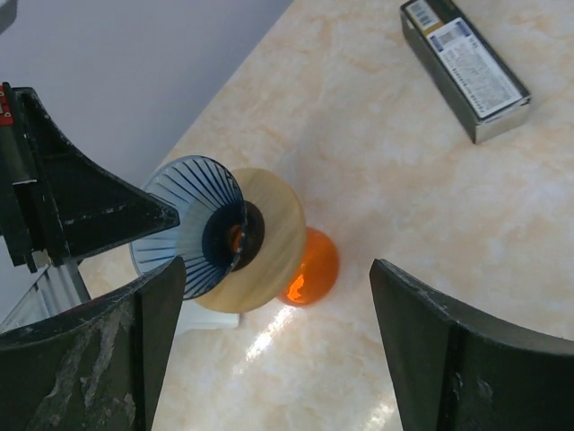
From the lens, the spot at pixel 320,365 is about 35.8 centimetres away.
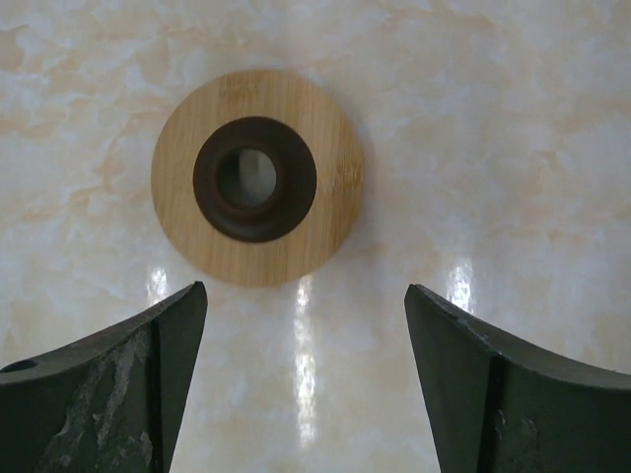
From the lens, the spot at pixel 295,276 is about 21.5 centimetres away.
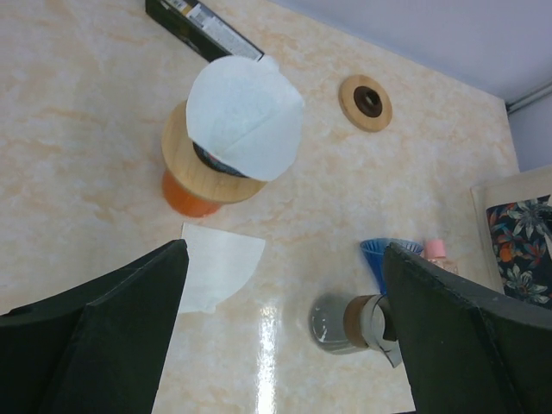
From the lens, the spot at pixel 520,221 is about 61.3 centimetres away.
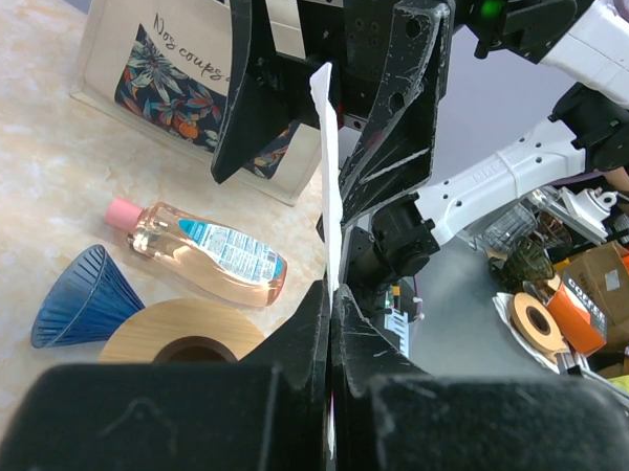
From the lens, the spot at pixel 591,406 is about 3.1 centimetres away.
